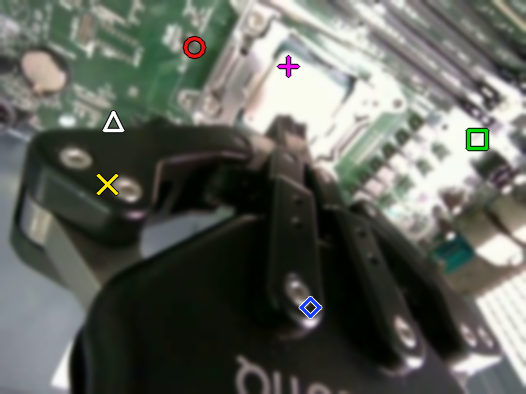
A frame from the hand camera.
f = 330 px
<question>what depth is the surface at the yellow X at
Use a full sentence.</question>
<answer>The range from the camera to the surface at the yellow X is 0.07 metres.</answer>
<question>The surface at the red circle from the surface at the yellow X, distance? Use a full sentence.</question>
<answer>In the real scene, the surface at the red circle and the surface at the yellow X are separated by 0.11 metres, point to point.</answer>
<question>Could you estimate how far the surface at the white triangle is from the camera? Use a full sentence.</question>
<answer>The surface at the white triangle lies at roughly 0.18 metres from the camera.</answer>
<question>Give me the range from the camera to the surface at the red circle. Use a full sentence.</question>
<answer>The surface at the red circle sits 0.16 metres from the camera.</answer>
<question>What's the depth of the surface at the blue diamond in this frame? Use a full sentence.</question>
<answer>From where the picture was taken, the surface at the blue diamond is about 0.07 metres away.</answer>
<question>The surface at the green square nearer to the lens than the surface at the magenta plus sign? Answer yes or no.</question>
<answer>no</answer>
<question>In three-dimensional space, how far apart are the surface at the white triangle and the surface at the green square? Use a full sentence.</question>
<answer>Between the surface at the white triangle and the surface at the green square, the distance is 0.21 metres.</answer>
